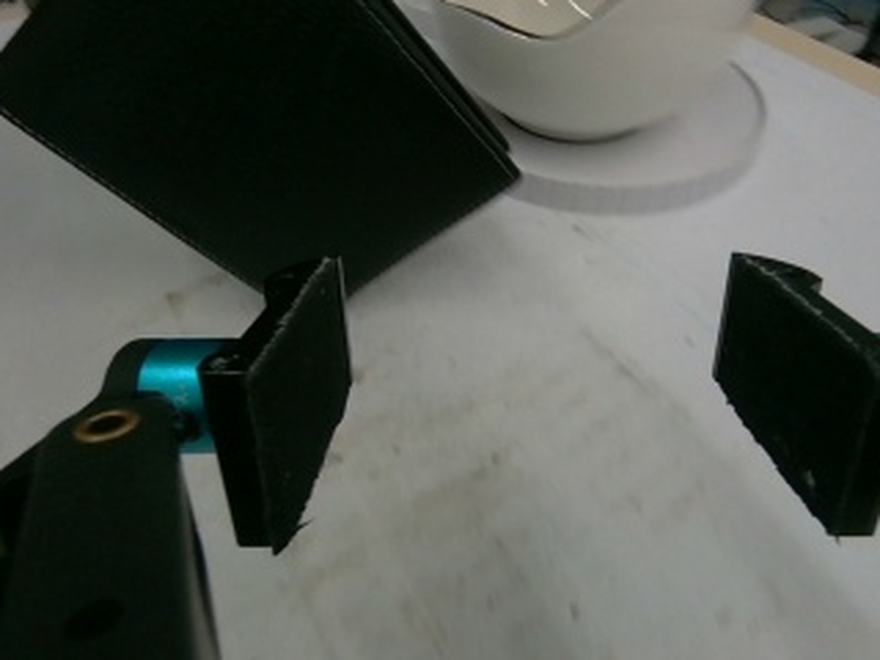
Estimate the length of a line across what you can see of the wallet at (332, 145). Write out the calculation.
Actual size ≈ 13.0 cm
Opposite edges: (45, 145), (504, 145)
Apparent size = 504 - 45 = 459 px
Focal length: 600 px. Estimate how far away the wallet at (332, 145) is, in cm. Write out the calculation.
Distance = focal length · actual size / apparent size = 600 · 13.0 / 459 = 17.0 cm
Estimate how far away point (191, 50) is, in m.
0.154
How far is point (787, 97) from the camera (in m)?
0.324
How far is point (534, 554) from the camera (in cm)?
16.3
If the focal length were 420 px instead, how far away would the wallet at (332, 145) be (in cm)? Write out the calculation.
Distance = focal length · actual size / apparent size = 420 · 13.0 / 459 = 11.9 cm
